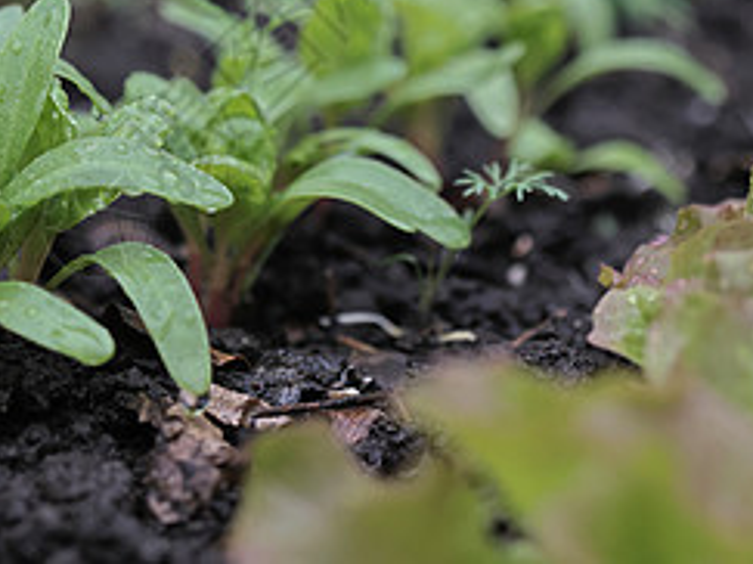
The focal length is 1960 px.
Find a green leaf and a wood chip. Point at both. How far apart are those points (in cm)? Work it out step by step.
Green leaf: pixel (116, 175), depth ≈ 35.8 cm
Wood chip: pixel (187, 463), depth ≈ 35.7 cm
Gap across the image ≈ 5.4 cm
Depth gap = 35.8 - 35.7 = 0.1 cm
Straight-line distance = √(gap across the image² + depth gap²) = √(5.4² + 0.1²) = 5.4 cm
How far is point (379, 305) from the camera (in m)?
0.461
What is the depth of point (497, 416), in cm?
28.0
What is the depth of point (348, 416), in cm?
38.2
